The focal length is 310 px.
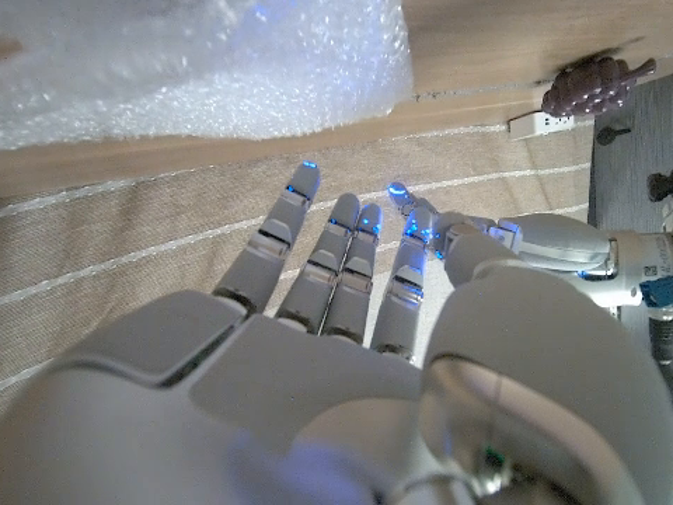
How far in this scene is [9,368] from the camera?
1.704 ft

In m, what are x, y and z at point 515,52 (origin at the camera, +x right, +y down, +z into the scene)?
(0.171, -0.176, 0.287)

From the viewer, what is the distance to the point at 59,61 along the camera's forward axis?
17.5cm

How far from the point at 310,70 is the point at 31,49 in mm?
145

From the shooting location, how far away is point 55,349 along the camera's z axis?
535 mm

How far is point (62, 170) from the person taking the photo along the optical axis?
15.90 inches

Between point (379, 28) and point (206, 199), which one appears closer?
point (379, 28)

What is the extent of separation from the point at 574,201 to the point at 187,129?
1003mm

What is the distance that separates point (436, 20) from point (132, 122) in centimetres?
24.6

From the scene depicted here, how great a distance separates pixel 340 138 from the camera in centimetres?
54.3

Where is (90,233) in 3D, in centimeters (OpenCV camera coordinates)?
(-38.3, -2.6, 53.3)

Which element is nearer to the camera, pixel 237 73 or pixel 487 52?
pixel 237 73

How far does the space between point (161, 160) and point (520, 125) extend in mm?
744

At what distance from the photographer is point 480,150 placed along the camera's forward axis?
0.738 metres

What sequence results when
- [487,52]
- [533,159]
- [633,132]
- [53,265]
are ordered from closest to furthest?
[487,52], [53,265], [533,159], [633,132]

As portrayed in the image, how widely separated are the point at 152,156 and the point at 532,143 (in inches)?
33.33

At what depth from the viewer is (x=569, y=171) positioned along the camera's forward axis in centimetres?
84.1

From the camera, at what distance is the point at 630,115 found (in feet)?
4.889

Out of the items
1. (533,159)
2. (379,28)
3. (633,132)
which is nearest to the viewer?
(379,28)

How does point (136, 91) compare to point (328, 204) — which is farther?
point (328, 204)

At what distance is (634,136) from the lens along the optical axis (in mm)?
1489

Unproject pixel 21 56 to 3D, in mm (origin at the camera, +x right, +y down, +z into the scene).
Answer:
(-148, -86, 167)

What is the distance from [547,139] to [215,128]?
2.806 ft
